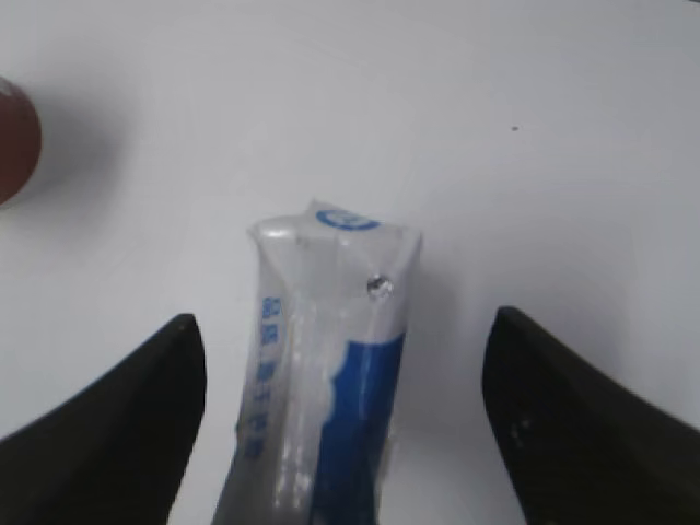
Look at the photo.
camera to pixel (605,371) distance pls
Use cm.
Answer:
roughly 23.1cm
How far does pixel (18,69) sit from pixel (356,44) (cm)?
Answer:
roughly 15.3cm
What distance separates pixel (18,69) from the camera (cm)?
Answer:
roughly 24.4cm
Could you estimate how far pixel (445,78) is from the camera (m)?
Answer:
roughly 0.239m
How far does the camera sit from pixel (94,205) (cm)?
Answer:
roughly 23.8cm
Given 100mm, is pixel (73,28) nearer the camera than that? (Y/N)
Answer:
N
